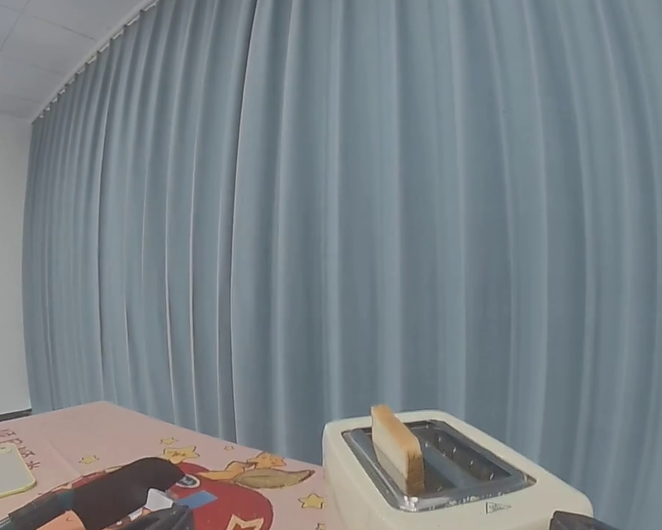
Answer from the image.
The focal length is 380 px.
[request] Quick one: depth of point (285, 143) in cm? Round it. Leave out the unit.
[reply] 129
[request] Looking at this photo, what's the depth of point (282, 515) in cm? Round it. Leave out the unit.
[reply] 42
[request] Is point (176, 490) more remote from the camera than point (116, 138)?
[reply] no
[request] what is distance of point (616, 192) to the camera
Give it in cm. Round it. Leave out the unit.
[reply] 76
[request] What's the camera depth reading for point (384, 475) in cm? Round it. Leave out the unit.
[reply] 22
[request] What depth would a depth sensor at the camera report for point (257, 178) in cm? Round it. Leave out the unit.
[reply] 137
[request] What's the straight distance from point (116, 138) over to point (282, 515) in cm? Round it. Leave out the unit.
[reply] 229
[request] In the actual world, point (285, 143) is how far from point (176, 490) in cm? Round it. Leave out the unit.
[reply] 110
